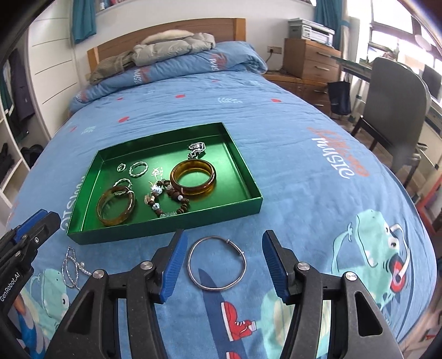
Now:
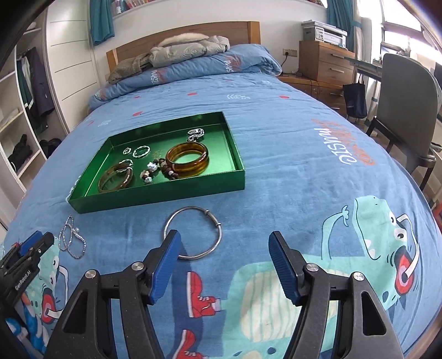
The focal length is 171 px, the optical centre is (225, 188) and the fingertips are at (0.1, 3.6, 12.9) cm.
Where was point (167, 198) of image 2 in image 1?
[181, 227]
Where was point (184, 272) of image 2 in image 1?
[217, 303]
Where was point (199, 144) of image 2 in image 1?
[204, 162]
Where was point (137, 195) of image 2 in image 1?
[148, 226]
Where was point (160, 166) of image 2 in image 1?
[165, 188]
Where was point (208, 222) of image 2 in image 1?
[230, 251]
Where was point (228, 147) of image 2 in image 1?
[234, 164]
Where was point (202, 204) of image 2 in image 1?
[220, 232]
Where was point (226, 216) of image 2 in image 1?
[247, 244]
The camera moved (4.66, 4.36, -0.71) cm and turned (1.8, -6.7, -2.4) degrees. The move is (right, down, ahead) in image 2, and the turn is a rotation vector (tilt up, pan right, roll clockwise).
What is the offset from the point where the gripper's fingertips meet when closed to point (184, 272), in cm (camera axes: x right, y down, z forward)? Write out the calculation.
Same point in image 1: (217, 303)
Lens distortion: significant, but it mostly cancels in the depth
Corrected for the turn = (217, 303) rotated by (-1.8, 6.7, 2.4) degrees = (232, 311)
Shift in x = 232 - 184 = 48 px
Pixels from centre = 232 - 225 = 7 px
Depth = (focal length * move right - pixels from centre * move ahead) / shift = (171 * 4.66 - 7 * (-0.71)) / 48 = (796.86 - (-4.97)) / 48 = 801.83 / 48 = 16.7 cm
Right of the camera: about -4.5 cm
Down from the camera: about 9.2 cm
From the fingertips = (right, down, depth) - fingertips = (-4.5, 9.2, 16.7) - (0.1, 3.6, 12.9) = (-4.6, 5.6, 3.8) cm
Is that point where the fingertips would close? no
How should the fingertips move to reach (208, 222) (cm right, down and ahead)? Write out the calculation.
Same point in image 1: (230, 251)
Lens distortion: small
Corrected for the turn = (230, 251) rotated by (-1.8, 6.7, 2.4) degrees = (248, 258)
Shift in x = 248 - 208 = 40 px
Pixels from centre = 248 - 225 = 23 px
Depth = (focal length * move right - pixels from centre * move ahead) / shift = (171 * 4.66 - 23 * (-0.71)) / 40 = (796.86 - (-16.33)) / 40 = 813.19 / 40 = 20.3 cm
Right of the camera: about -2.0 cm
Down from the camera: about 4.2 cm
From the fingertips = (right, down, depth) - fingertips = (-2.0, 4.2, 20.3) - (0.1, 3.6, 12.9) = (-2.1, 0.6, 7.4) cm
Is that point where the fingertips would close? no
